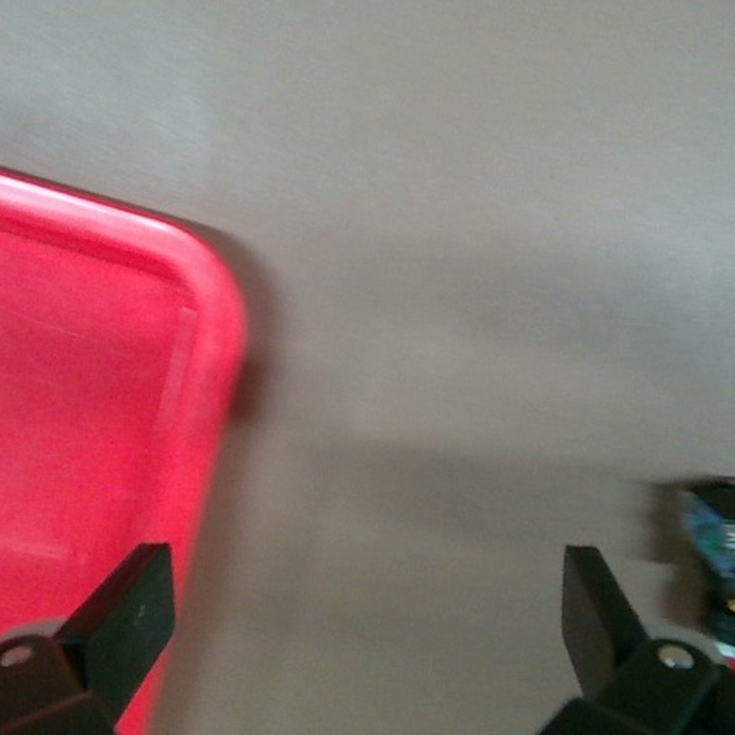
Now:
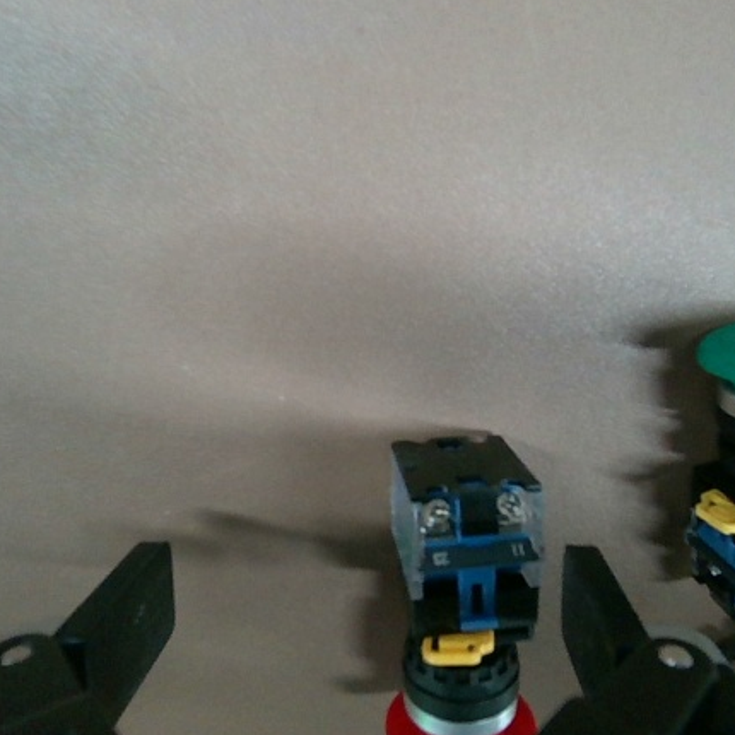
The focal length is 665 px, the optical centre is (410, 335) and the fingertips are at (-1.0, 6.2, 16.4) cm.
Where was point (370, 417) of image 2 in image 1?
[669, 473]
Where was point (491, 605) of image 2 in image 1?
out of view
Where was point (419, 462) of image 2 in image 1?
[714, 499]
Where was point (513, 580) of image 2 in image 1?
out of view
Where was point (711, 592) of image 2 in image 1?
out of view
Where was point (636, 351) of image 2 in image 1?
out of view
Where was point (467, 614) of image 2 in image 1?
out of view
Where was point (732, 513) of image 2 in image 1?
out of view
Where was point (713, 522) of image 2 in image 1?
out of view
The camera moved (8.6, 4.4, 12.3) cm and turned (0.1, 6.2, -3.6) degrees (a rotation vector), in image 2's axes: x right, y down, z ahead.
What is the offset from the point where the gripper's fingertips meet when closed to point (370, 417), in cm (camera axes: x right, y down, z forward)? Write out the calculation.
Match in image 1: (669, 473)
Lens distortion: small
Corrected for the turn = (669, 473) rotated by (-0.1, -6.2, 3.6) degrees = (581, 483)
Parallax in x = 581 - 370 = 211 px
Pixels from centre = 581 - 410 = 171 px
Depth = (focal length * move right - pixels from centre * move ahead) / parallax = (665 * 8.6 - 171 * 12.3) / 211 = (5719 - 2103.3) / 211 = 3615.7 / 211 = 17.1 cm
Right of the camera = (x - centre x) * depth / focal length = (370 - 410) * 17.1 / 665 = -1.0 cm
Down from the camera = (y - centre y) * depth / focal length = (417 - 335) * 17.1 / 665 = 2.1 cm
Offset = (right, down, depth) - fingertips = (-1.0, 2.1, 17.1) - (-1.0, 6.2, 16.4) = (0.0, -4.1, 0.7) cm
Is that point where the fingertips would close? no
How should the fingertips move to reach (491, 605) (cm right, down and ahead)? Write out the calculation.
Match in image 1: out of view, so can't triangulate
Estimated depth ~ 14.6 cm
Right of the camera = (x - centre x) * depth / focal length = (491 - 410) * 14.6 / 665 = 1.8 cm
Down from the camera = (y - centre y) * depth / focal length = (605 - 335) * 14.6 / 665 = 5.9 cm
Offset = (right, down, depth) - fingertips = (1.8, 5.9, 14.6) - (-1.0, 6.2, 16.4) = (2.8, -0.3, -1.8) cm
Is that point where the fingertips would close? maybe
